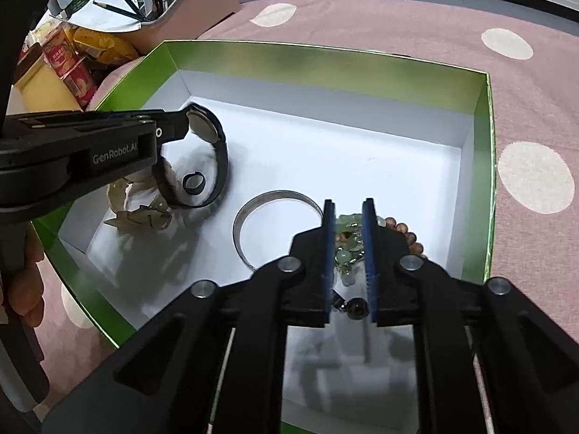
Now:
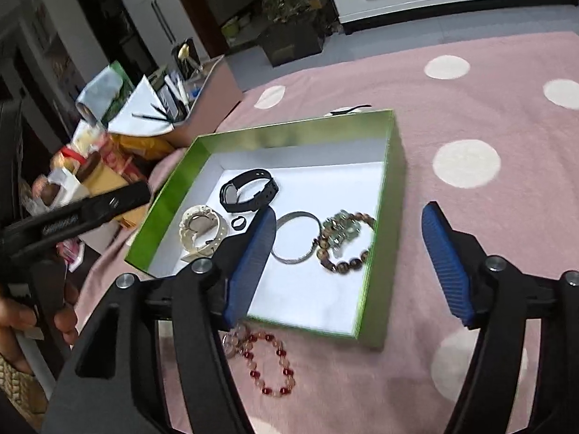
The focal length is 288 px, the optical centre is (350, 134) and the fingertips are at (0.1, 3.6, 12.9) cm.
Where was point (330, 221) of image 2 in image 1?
[347, 223]
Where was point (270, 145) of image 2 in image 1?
[265, 75]
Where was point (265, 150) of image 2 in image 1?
[256, 80]
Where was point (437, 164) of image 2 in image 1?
[504, 168]
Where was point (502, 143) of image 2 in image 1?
[575, 161]
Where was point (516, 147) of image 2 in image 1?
out of view
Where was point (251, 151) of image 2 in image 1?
[235, 78]
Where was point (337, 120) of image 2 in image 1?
[381, 62]
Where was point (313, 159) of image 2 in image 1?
[326, 111]
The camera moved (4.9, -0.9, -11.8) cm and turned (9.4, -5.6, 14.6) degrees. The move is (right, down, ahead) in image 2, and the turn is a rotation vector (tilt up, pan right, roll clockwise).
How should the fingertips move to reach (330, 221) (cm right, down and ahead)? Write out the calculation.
Match in image 1: (347, 223)
Lens distortion: small
With the camera's turn undone = (347, 223) rotated by (-9.4, 5.6, -14.6) degrees = (406, 272)
Shift in x = 406 - 330 = 76 px
Pixels from centre = 406 - 350 = 56 px
Depth = (focal length * move right - pixels from centre * move ahead) / shift = (288 * 4.9 - 56 * (-11.8)) / 76 = (1411.2 - (-660.8)) / 76 = 2072 / 76 = 27.3 cm
Right of the camera ≈ -2.0 cm
Down from the camera ≈ 8.5 cm
Offset = (right, down, depth) - fingertips = (-2.0, 8.5, 27.3) - (0.1, 3.6, 12.9) = (-2.1, 4.9, 14.4) cm
Would closing now pinch that exact spot? no
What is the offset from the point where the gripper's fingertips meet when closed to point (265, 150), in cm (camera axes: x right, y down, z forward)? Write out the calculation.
Match in image 1: (256, 80)
Lens distortion: small
With the camera's turn undone = (256, 80) rotated by (-9.4, 5.6, -14.6) degrees = (283, 149)
Shift in x = 283 - 265 = 18 px
Pixels from centre = 283 - 350 = -67 px
Depth = (focal length * move right - pixels from centre * move ahead) / shift = (288 * 4.9 - (-67) * (-11.8)) / 18 = (1411.2 - 790.6) / 18 = 620.6 / 18 = 34.5 cm
Right of the camera ≈ -10.5 cm
Down from the camera ≈ 1.9 cm
Offset = (right, down, depth) - fingertips = (-10.5, 1.9, 34.5) - (0.1, 3.6, 12.9) = (-10.6, -1.7, 21.6) cm
Would closing now pinch that exact spot? no
